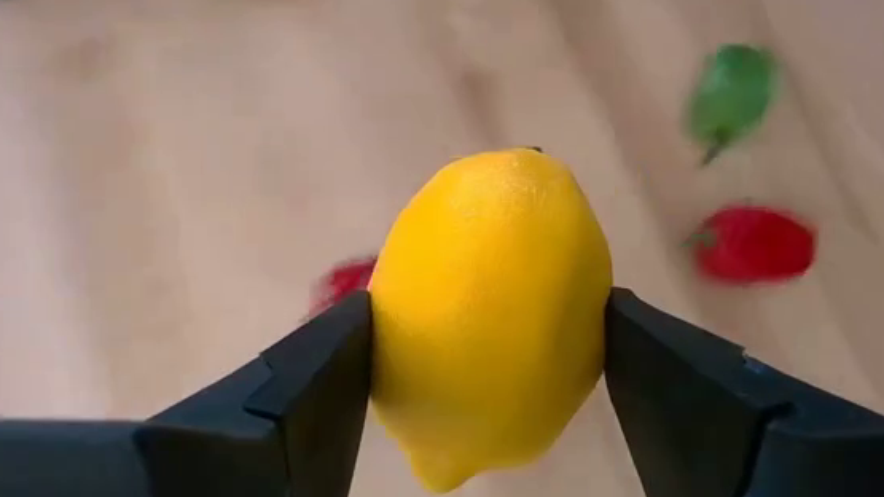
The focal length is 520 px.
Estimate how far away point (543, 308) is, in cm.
8.7
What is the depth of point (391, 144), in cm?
21.4
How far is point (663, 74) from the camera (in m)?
0.206
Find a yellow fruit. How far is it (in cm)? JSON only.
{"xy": [491, 282], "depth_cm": 8.7}
